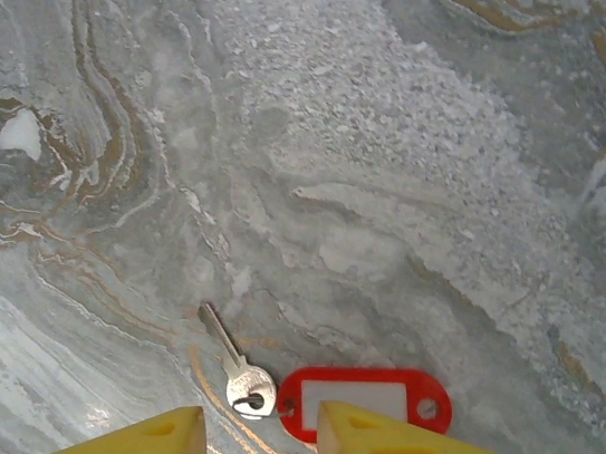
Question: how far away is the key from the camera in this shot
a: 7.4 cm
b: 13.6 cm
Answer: b

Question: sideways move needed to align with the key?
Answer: Left by 0.3 cm.

